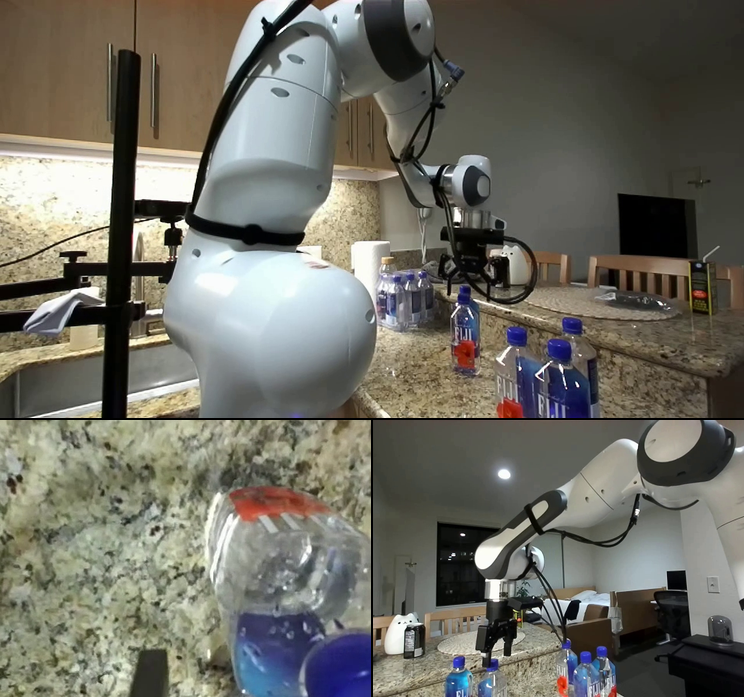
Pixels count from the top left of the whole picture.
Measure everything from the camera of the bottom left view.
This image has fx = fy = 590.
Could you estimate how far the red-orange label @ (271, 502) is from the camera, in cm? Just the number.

25.9

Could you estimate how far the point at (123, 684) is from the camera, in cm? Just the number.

34.8

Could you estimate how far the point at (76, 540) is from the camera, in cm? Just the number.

32.3

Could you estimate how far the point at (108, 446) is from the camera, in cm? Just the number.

31.0

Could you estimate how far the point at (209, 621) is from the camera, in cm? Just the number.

33.9

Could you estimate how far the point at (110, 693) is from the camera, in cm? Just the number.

35.0

